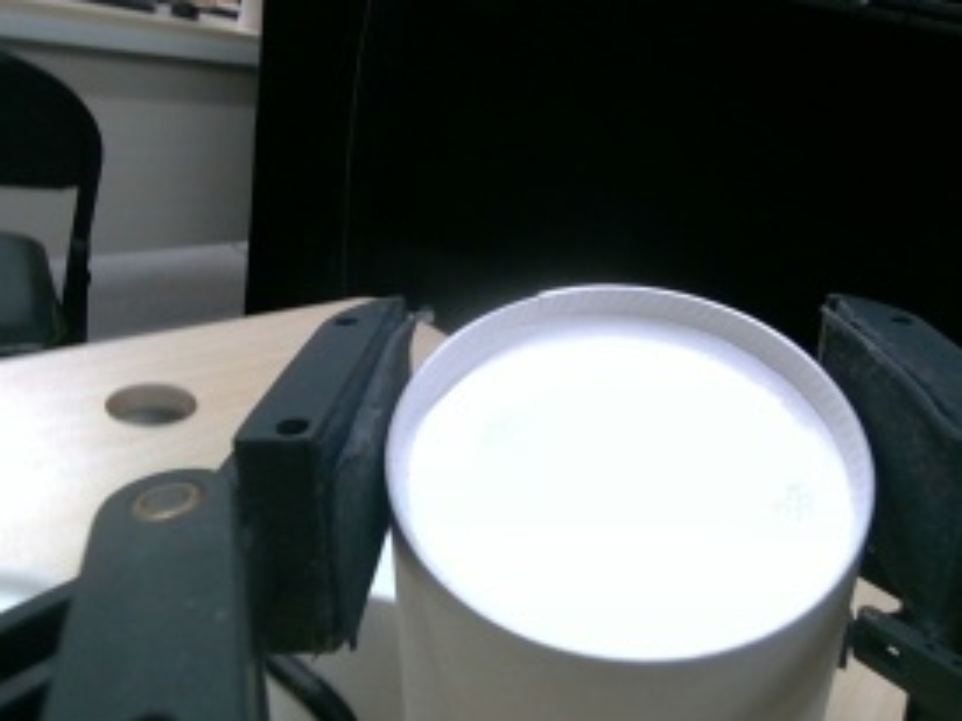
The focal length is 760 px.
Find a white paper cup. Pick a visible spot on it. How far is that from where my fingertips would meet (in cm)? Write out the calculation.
Where the fingertips would meet: pixel (607, 355), depth ≈ 11.4 cm
White paper cup: pixel (631, 460), depth ≈ 8.4 cm
Forward = object depth - fingertip depth = 8.4 - 11.4 = -3.0 cm
Right of the fingertips ≈ 0.0 cm
Down from the fingertips ≈ 1.0 cm
Distance = sqrt(forward^2 + right^2 + down^2) = sqrt((-3.0)^2 + 0.0^2 + 1.0^2) = 3.2 cm
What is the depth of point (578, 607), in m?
0.072
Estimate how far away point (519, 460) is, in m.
0.084
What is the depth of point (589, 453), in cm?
8.5
